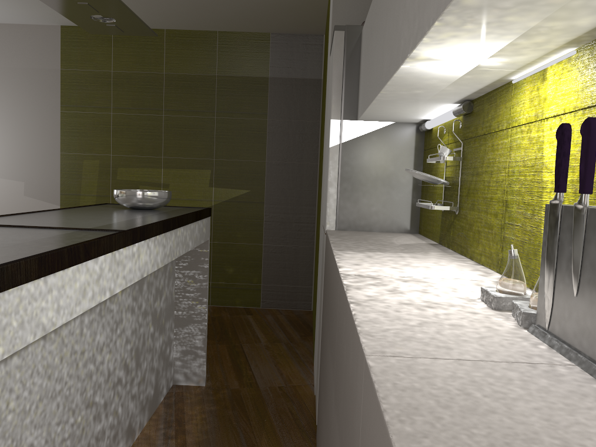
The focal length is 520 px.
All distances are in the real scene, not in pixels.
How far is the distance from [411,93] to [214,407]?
214cm

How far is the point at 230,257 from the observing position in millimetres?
5304

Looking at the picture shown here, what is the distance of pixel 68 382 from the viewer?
1.83 metres

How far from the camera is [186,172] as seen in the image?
5.25 meters

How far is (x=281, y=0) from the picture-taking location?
418 cm

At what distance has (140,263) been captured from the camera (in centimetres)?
191

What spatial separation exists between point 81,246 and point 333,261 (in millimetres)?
779

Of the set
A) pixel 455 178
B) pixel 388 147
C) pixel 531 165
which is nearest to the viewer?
pixel 531 165

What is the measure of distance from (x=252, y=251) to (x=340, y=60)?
119 inches

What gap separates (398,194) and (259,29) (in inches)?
121

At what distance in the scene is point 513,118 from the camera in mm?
1437

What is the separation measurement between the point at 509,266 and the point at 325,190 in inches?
69.5

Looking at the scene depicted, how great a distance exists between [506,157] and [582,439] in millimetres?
1086

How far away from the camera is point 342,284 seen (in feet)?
4.11

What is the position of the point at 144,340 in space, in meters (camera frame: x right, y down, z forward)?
(-0.79, 0.60, 2.67)

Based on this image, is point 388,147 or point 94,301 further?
point 388,147

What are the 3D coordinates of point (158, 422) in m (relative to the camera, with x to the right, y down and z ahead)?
(-0.75, 1.07, 2.80)

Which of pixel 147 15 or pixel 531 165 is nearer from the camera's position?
pixel 531 165

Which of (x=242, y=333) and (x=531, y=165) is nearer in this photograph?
(x=531, y=165)

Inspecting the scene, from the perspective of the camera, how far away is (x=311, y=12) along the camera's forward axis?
14.5 ft

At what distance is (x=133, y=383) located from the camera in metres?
2.53

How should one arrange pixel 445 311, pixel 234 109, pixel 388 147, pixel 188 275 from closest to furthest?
1. pixel 445 311
2. pixel 388 147
3. pixel 188 275
4. pixel 234 109

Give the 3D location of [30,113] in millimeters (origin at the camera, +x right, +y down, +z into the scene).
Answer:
(-2683, -1110, 5232)
